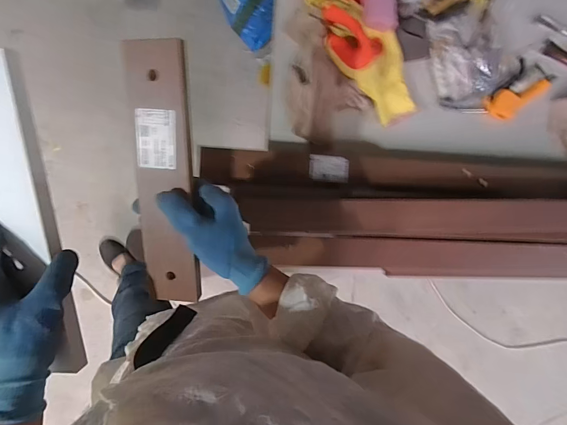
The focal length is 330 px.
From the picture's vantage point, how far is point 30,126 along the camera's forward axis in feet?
1.028

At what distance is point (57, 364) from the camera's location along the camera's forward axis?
13.28 inches

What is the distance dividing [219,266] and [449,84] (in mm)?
577

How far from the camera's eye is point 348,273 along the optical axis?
150.4 cm

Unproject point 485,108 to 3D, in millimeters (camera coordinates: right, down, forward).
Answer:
(400, -209, 673)

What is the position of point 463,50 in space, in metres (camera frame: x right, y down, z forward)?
(0.332, -0.302, 0.616)

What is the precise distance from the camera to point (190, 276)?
1.225ft

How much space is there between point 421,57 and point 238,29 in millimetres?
958

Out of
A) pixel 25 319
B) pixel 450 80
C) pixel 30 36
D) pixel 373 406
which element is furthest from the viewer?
pixel 30 36

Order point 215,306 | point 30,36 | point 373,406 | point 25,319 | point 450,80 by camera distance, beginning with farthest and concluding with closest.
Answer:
point 30,36, point 450,80, point 215,306, point 25,319, point 373,406

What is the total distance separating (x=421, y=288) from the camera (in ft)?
5.142

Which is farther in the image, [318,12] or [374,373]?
[318,12]

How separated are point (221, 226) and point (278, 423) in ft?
0.600

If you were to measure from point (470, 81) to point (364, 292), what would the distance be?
1053 mm

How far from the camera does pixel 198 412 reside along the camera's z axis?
0.778 ft

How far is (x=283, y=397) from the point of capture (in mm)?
239

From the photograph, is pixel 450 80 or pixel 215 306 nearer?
pixel 215 306

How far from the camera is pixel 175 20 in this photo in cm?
140.6

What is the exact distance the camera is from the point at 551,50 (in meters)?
0.719

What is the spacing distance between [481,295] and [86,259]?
1844mm

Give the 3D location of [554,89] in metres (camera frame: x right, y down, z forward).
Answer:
(0.562, -0.260, 0.714)

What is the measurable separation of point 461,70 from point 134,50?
589mm
